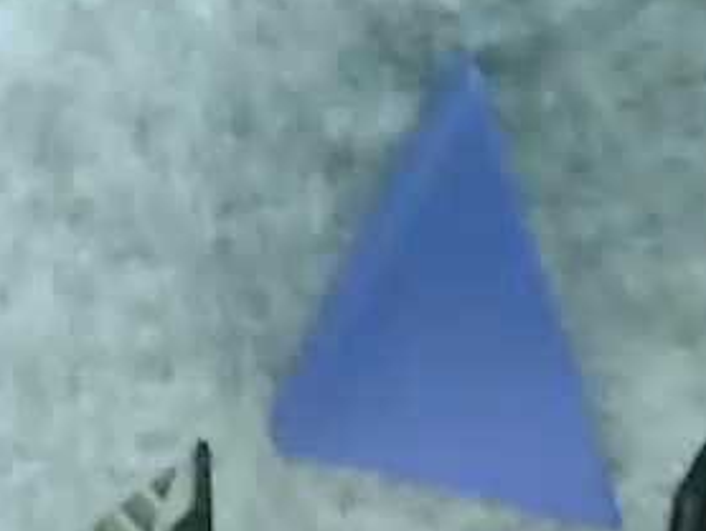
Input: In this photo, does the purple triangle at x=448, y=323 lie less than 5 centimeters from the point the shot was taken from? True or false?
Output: false
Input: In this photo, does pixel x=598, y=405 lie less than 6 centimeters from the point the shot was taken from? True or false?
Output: false
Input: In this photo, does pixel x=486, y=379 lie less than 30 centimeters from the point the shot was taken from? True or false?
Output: true
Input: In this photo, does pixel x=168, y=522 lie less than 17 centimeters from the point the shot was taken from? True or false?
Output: true
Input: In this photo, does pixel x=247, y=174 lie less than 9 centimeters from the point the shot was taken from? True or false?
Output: false
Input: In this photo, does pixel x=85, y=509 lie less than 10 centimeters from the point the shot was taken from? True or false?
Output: false
